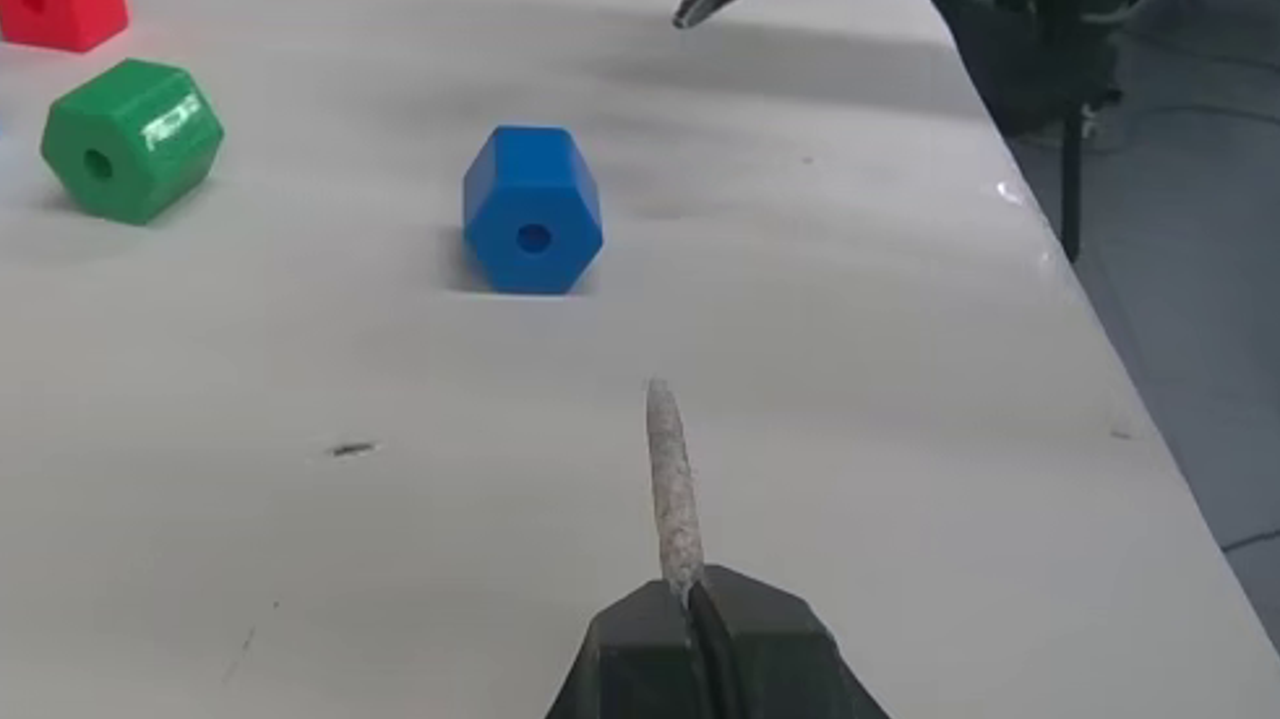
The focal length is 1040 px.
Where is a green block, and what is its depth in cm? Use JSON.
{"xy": [131, 139], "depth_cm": 23.5}
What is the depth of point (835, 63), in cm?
36.8
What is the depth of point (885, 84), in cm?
35.6
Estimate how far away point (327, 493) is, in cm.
18.6
